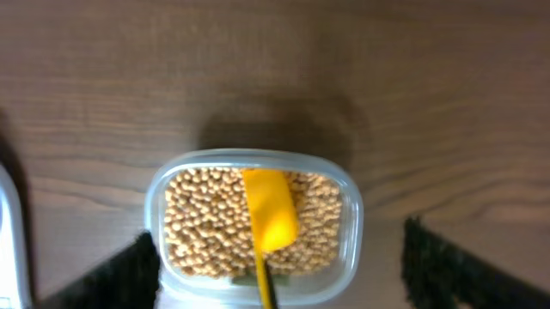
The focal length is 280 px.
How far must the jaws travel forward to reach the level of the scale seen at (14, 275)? approximately 12.2 centimetres
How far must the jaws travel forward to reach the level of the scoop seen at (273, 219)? approximately 9.1 centimetres
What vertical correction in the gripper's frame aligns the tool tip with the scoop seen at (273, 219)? down: 5.6 centimetres
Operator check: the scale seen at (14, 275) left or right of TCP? left
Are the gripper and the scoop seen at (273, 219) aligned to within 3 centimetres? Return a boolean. false
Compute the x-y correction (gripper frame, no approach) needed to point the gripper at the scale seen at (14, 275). left: 25.2 centimetres; down: 14.9 centimetres
